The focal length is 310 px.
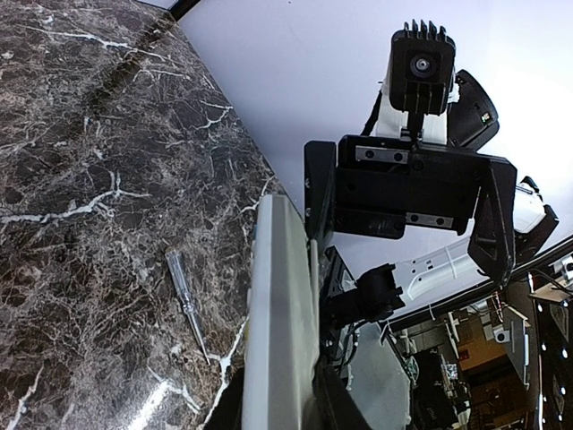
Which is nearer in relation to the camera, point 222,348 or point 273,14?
point 222,348

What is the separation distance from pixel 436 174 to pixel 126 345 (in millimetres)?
275

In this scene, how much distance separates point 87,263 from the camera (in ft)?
0.756

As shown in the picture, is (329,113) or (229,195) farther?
(329,113)

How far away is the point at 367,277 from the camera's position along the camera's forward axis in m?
0.520

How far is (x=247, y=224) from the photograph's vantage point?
479 mm

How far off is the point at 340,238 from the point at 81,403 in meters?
0.677

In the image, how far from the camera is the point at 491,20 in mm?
461

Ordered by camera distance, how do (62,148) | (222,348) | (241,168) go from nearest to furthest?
(62,148) < (222,348) < (241,168)

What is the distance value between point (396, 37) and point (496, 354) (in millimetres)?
4841

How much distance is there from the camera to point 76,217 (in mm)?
239

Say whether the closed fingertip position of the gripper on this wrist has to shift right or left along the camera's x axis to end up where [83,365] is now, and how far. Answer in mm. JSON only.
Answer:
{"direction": "left", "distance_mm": 154}

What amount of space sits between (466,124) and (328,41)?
1.590 feet

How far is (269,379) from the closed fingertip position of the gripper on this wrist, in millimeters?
28

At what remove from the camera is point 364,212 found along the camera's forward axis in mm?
208

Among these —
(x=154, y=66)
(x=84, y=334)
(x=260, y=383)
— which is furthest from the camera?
(x=154, y=66)

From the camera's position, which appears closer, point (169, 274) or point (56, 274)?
point (56, 274)

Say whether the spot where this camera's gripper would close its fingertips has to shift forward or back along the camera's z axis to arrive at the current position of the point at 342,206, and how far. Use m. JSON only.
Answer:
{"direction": "forward", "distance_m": 0.122}

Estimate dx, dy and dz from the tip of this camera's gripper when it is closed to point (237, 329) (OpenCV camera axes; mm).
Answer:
(-53, 83, 262)

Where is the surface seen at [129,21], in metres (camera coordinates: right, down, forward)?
(-0.267, -0.346, 0.427)

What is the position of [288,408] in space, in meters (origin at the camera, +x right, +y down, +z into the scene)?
(0.002, 0.044, 0.062)

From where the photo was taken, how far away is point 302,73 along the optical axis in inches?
24.97

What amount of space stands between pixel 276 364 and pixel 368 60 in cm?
66.3

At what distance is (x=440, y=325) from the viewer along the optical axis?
3.568 metres

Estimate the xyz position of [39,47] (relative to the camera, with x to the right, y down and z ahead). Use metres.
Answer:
(-0.285, -0.202, 0.249)

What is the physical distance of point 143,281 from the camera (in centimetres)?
27.5

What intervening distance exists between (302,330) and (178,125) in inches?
16.41
